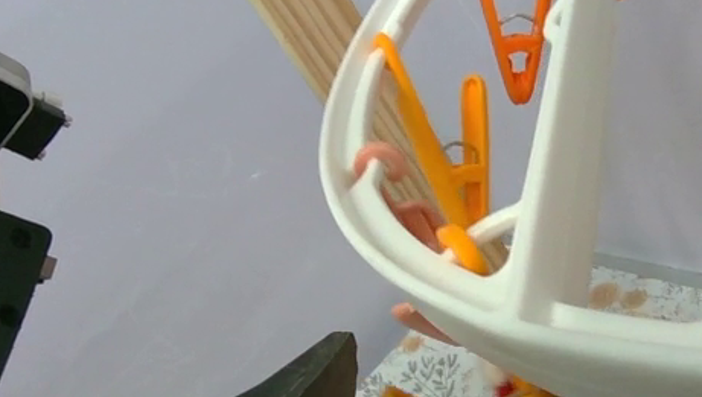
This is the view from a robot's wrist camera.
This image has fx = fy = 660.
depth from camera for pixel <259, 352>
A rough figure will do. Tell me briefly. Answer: The distance from the camera to pixel <259, 352> is 83 centimeters.
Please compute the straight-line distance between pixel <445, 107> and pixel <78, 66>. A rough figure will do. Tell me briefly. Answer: Measured point to point, pixel <445, 107> and pixel <78, 66> are 39 centimeters apart.
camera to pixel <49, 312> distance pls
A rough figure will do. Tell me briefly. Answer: Along the camera's viewing axis, pixel <49, 312> is 72 centimeters out.
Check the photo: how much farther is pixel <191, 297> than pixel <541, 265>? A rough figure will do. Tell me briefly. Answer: Taking pixel <541, 265> as the reference, pixel <191, 297> is farther away by 68 centimeters.
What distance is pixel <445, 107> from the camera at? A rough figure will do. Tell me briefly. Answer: Relative to the camera, pixel <445, 107> sits at a depth of 80 centimeters.
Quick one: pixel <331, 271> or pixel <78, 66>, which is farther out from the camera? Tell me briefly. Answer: Comparing how far pixel <78, 66> and pixel <331, 271> are from the camera, the farther is pixel <331, 271>.
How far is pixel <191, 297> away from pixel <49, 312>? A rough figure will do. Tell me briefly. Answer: Going straight from pixel <191, 297> to pixel <49, 312> covers 14 centimeters.
